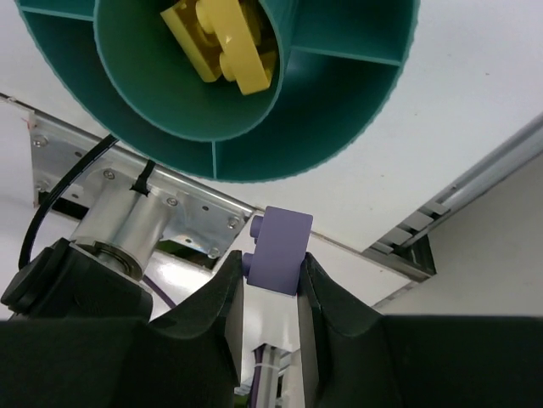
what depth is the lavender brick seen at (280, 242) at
The distance from the camera to the lavender brick seen at (280, 242) is 0.135 metres.
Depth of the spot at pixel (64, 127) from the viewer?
From where the picture was taken, the spot at pixel (64, 127) is about 0.280 metres away.
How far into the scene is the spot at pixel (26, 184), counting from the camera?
By my estimate, the spot at pixel (26, 184) is 0.310 metres from the camera.
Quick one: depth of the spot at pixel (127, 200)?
The spot at pixel (127, 200) has a depth from the camera of 0.282 metres.
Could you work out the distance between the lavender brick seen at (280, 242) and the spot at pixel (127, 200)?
The segment joining the lavender brick seen at (280, 242) and the spot at pixel (127, 200) has a length of 0.195 metres.
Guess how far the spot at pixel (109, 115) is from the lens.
The spot at pixel (109, 115) lies at roughly 0.163 metres from the camera.
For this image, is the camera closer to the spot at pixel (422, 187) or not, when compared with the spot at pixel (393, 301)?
Yes.
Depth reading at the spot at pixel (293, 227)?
The spot at pixel (293, 227) lies at roughly 0.137 metres from the camera.
